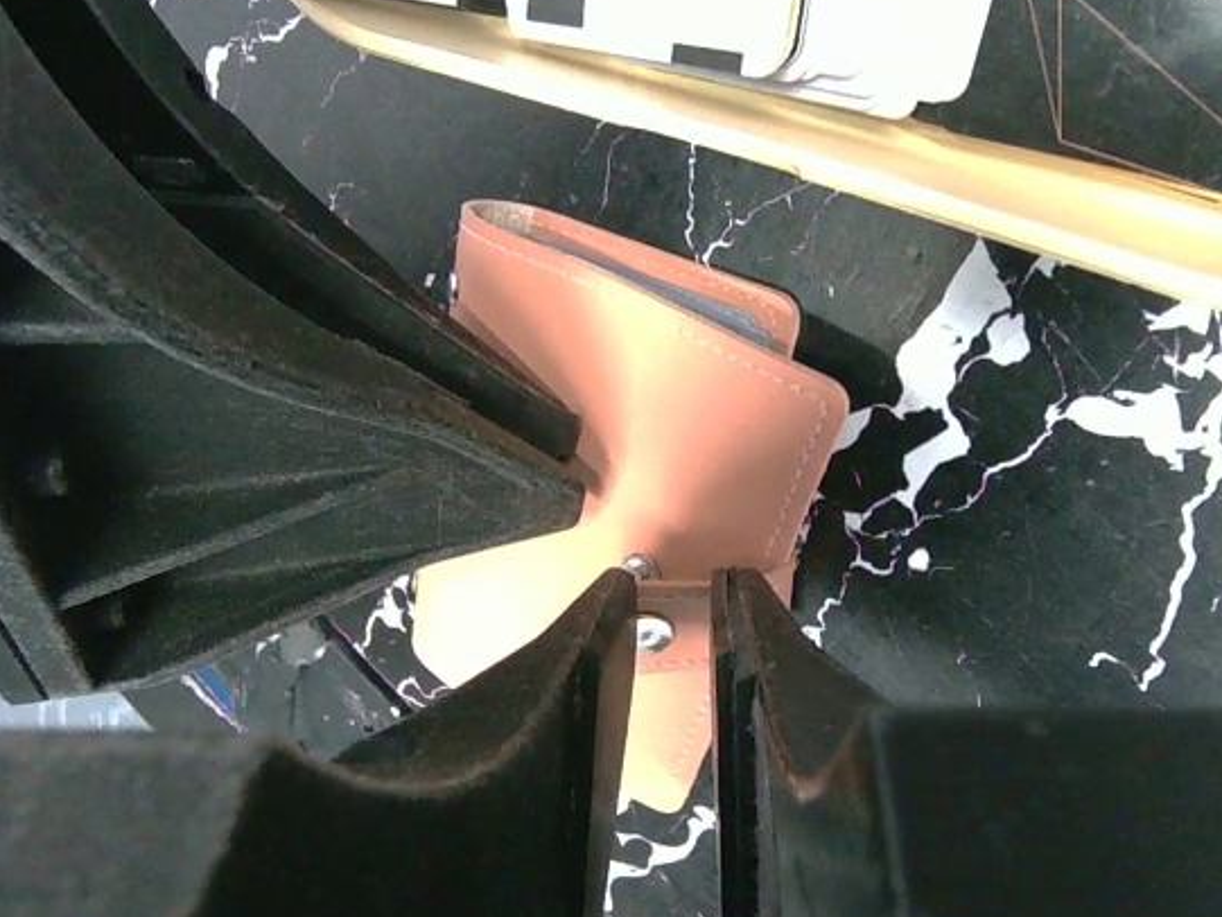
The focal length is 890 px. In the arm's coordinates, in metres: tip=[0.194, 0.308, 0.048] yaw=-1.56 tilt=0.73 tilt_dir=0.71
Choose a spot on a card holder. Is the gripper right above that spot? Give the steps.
Card holder: at (705, 443)
Where the gripper would land: (709, 552)
Error right in the picture ≈ -0.001 m
Error up in the picture ≈ 0.020 m
Picture right, in the arm's axes = (cos(yaw), sin(yaw)) = (cos(-1.56), sin(-1.56)) = (0.011, -1.000)
Picture up, in the arm's axes = (-sin(yaw), cos(yaw)) = (1.000, 0.011)
Move = error right × picture right + error up × picture up = -0.001 × (0.011, -1.000) + 0.020 × (1.000, 0.011) = (0.020, 0.001) m
Target = tip + move = (0.194, 0.308) + (0.020, 0.001) = (0.214, 0.309) m
Length of the move = √(0.020² + 0.001²) = 0.02002 m
Lined up (within 0.02 m)? 0.02002 ≥ 0.02, so no
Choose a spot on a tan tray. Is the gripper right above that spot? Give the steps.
Tan tray: at (1207, 247)
Where the gripper would land: (709, 552)
Error right in the picture ≈ 0.071 m
Error up in the picture ≈ 0.057 m
Picture right, in the arm's axes = (cos(yaw), sin(yaw)) = (cos(-1.56), sin(-1.56)) = (0.011, -1.000)
Picture up, in the arm's axes = (-sin(yaw), cos(yaw)) = (1.000, 0.011)
Move = error right × picture right + error up × picture up = 0.071 × (0.011, -1.000) + 0.057 × (1.000, 0.011) = (0.058, -0.070) m
Target = tip + move = (0.194, 0.308) + (0.058, -0.070) = (0.252, 0.238) m
Length of the move = √(0.058² + (-0.070)²) = 0.091 m
Lined up (within 0.02 m)? 0.091 ≥ 0.02, so no
